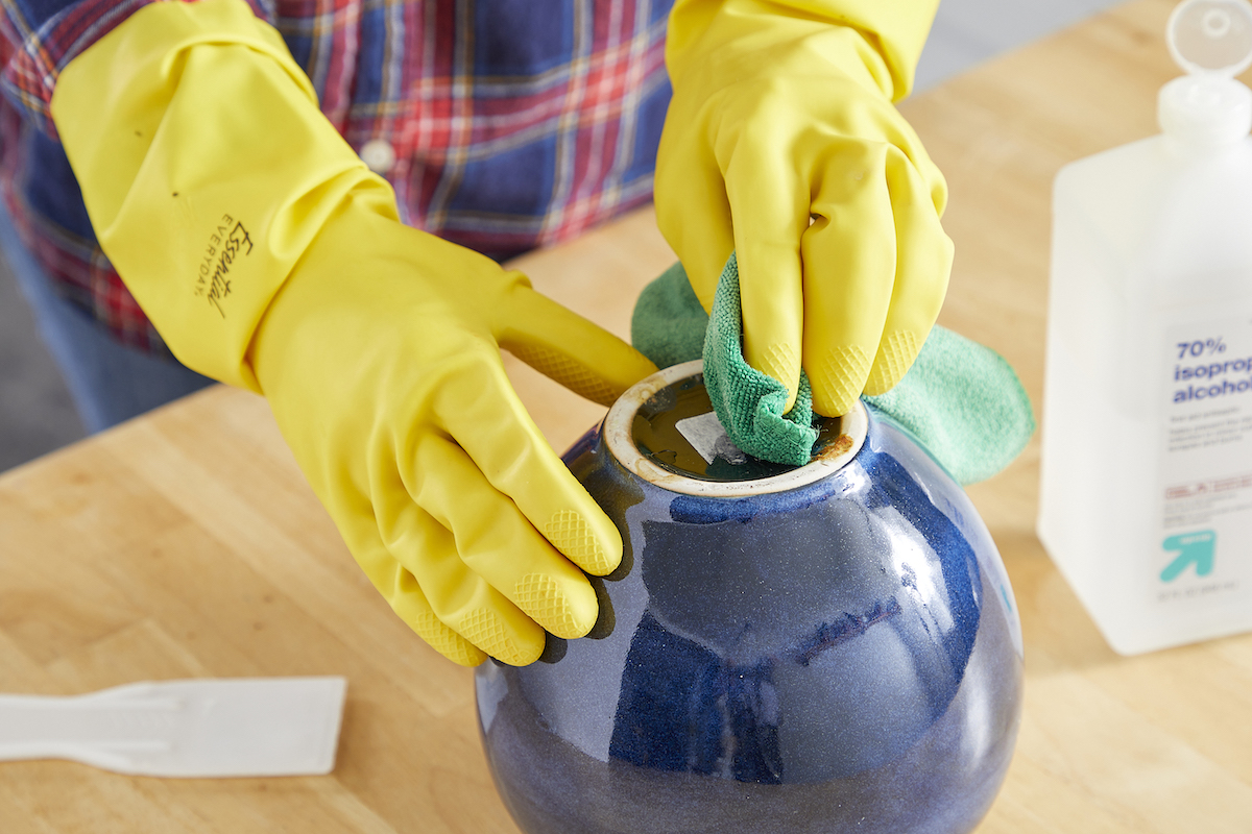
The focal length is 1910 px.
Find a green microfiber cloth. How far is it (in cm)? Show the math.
Pixel: (920, 401)
Edges: (631, 334), (1033, 432)
Size in the image = √((1033 - 631)² + (432 - 334)²) = 414 px
True size ≈ 13.3 cm
Depth = focal length · true size / size in the image = 1910 · 13.3 / 414 = 61.4 cm
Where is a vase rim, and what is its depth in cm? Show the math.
Pixel: (720, 489)
Edges: (602, 428), (847, 462)
Size in the image = √((847 - 602)² + (462 - 428)²) = 247 px
True size ≈ 7.0 cm
Depth = focal length · true size / size in the image = 1910 · 7.0 / 247 = 54.1 cm
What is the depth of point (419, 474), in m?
0.574
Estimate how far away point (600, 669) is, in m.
0.526
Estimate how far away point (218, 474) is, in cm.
79.8
